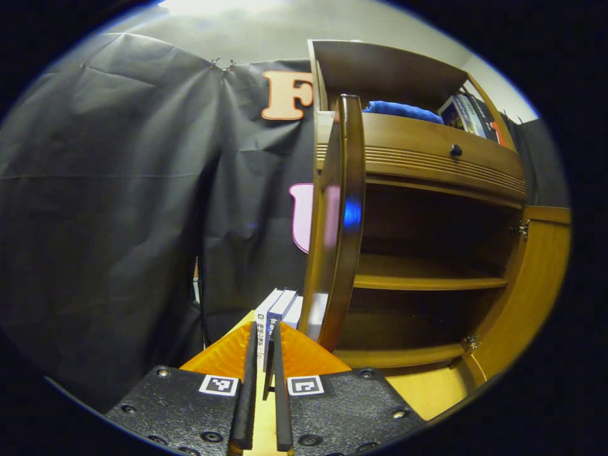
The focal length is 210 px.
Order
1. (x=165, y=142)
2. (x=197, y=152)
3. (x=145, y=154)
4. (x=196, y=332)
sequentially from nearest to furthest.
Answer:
1. (x=145, y=154)
2. (x=165, y=142)
3. (x=197, y=152)
4. (x=196, y=332)

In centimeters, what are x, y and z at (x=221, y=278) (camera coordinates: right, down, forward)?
(-27.8, 19.8, 63.1)

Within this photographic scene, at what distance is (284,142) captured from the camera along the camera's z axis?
25.77 inches

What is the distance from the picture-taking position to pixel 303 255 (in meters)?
0.714

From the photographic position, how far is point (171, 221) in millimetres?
442

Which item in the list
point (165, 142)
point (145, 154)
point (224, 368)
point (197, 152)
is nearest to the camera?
point (224, 368)

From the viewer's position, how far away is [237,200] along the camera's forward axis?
63.3 cm

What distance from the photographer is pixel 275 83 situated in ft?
2.066

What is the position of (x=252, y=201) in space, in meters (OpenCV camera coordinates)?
(-0.169, -0.102, 0.649)

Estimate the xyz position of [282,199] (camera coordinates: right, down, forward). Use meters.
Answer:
(-0.074, -0.111, 0.689)

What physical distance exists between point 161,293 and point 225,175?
18.31 inches

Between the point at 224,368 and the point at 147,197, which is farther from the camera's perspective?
the point at 147,197

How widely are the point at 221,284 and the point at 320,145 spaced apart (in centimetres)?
58.6

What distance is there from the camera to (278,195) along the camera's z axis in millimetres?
685

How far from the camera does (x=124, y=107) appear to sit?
26.4 cm

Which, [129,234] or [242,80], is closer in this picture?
[129,234]

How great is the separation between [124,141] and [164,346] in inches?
28.51

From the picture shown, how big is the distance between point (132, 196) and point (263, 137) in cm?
48.6

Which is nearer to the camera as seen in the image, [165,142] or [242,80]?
[165,142]

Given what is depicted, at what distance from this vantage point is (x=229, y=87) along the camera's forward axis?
615 mm

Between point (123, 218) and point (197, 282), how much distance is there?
0.398 m

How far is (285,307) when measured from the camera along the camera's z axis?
0.420m

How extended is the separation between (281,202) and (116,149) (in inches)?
21.49
